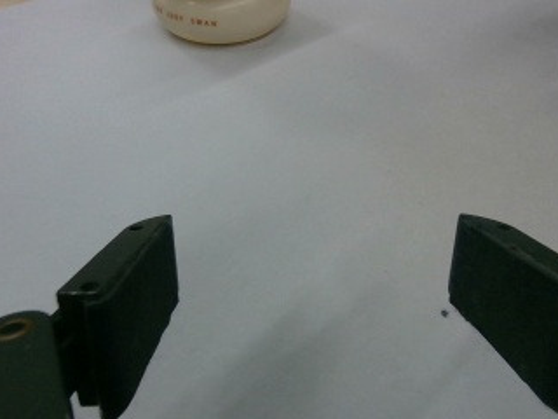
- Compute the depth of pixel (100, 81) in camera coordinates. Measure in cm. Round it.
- 26cm
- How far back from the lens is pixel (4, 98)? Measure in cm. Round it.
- 24cm
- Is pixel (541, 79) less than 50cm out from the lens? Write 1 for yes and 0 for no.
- 1
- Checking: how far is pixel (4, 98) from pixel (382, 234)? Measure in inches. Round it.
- 10in
